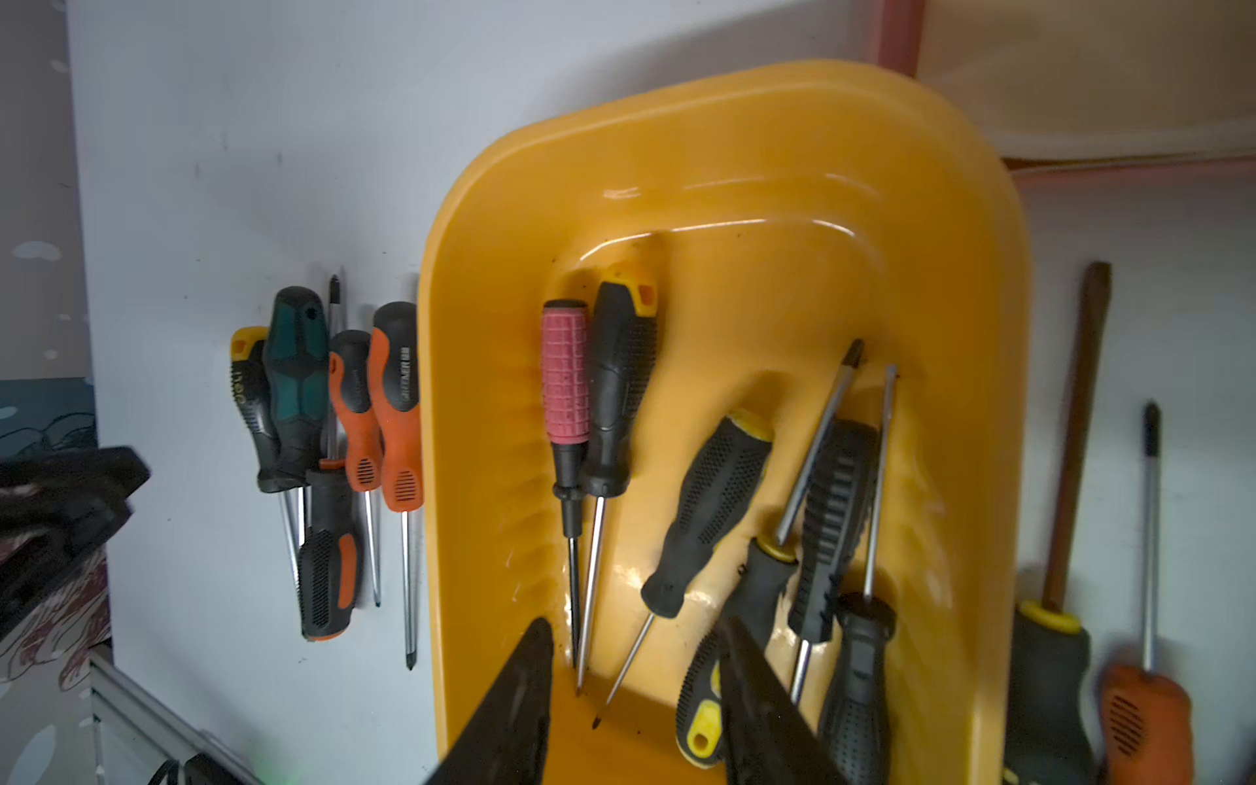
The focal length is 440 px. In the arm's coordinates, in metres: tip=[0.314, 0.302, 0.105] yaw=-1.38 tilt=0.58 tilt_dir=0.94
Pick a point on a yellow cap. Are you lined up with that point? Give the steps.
Yellow cap: at (631, 278)
Spot straight below the gripper: (708, 535)
Gap right in the image ≈ -0.029 m
Gap up in the image ≈ 0.085 m
Image right, in the arm's axes = (cos(yaw), sin(yaw)) = (cos(-1.38), sin(-1.38)) = (0.190, -0.982)
Image up, in the arm's axes = (-sin(yaw), cos(yaw)) = (0.982, 0.190)
Move = gap right × image right + gap up × image up = -0.029 × (0.190, -0.982) + 0.085 × (0.982, 0.190) = (0.078, 0.045) m
Target = tip + move = (0.314, 0.302) + (0.078, 0.045) = (0.392, 0.347) m
Length of the move = √(0.078² + 0.045²) = 0.090 m
Lined up (within 0.02 m)? 0.090 ≥ 0.02, so no
